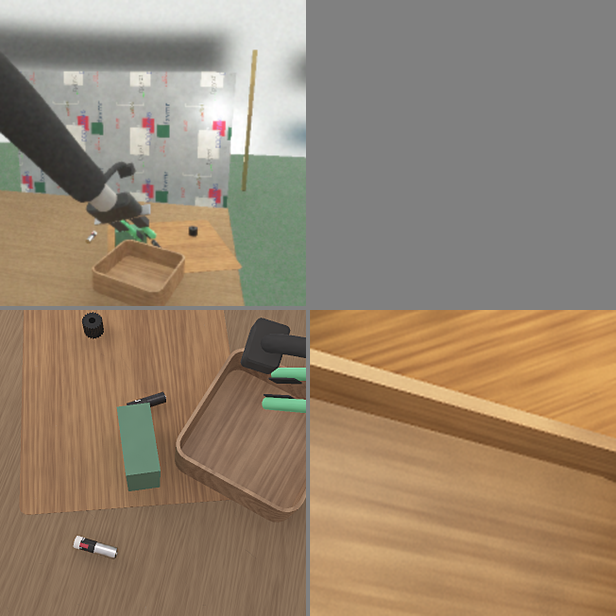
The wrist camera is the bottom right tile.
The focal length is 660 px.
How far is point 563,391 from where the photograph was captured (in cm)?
26.0

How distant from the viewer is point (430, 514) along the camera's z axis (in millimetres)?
238

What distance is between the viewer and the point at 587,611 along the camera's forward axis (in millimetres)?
249

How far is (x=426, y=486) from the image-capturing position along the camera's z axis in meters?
0.239

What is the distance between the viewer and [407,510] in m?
0.237
